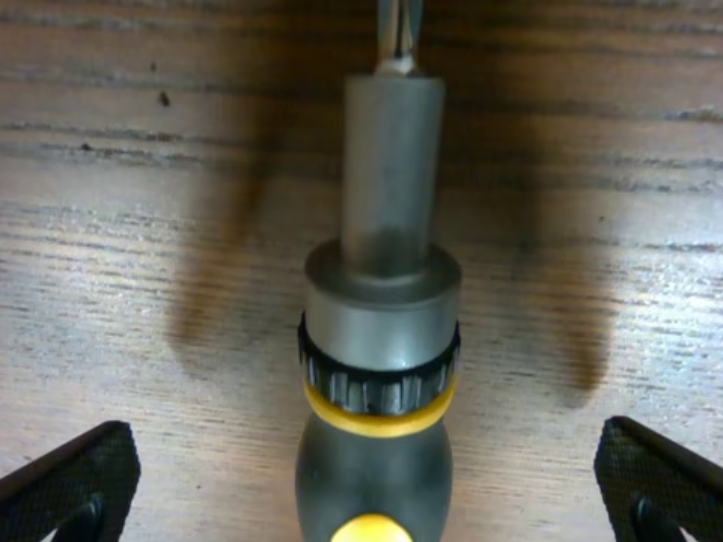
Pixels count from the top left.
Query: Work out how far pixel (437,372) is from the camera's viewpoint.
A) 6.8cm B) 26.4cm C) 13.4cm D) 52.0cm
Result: A
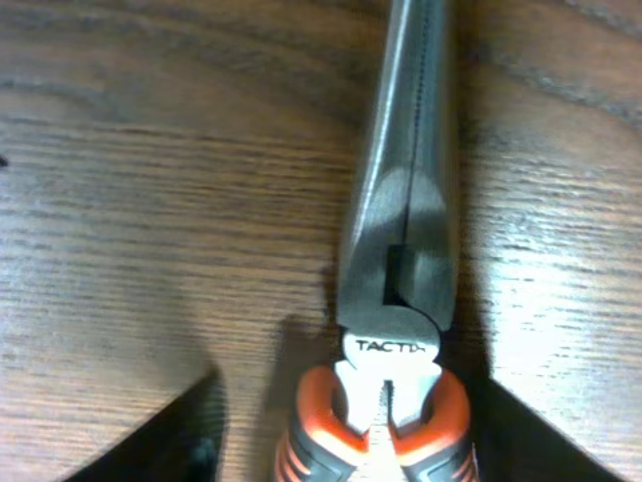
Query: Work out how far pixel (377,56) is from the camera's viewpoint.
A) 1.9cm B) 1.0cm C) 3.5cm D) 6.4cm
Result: D
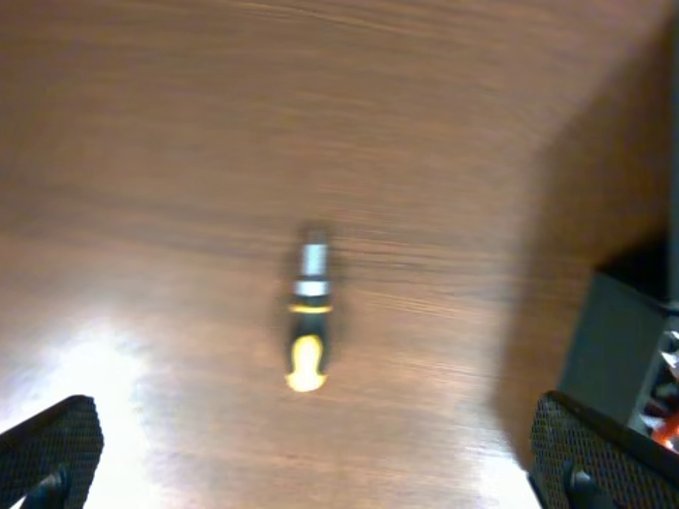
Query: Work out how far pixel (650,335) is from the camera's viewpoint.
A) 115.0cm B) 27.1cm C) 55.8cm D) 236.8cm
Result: B
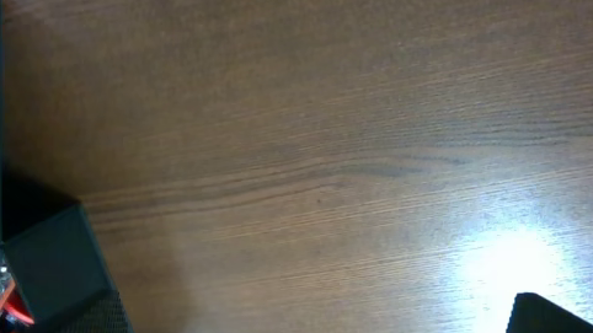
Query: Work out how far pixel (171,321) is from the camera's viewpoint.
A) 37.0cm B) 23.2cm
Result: A
